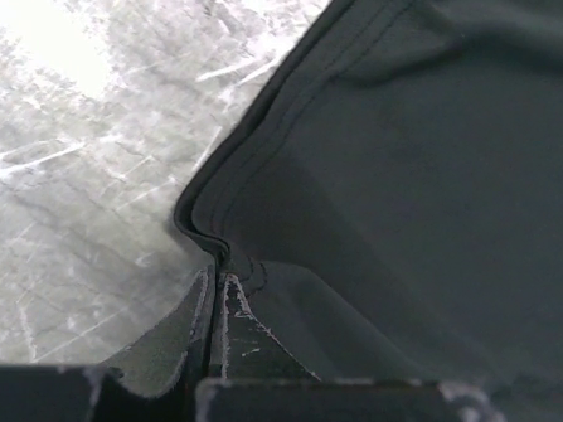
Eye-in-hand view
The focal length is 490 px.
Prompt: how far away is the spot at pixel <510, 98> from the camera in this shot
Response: about 0.265 meters

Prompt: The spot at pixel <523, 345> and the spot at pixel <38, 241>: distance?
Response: about 0.287 meters

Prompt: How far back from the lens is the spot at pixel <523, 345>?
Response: about 0.314 meters

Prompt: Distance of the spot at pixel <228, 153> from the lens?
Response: about 0.194 meters

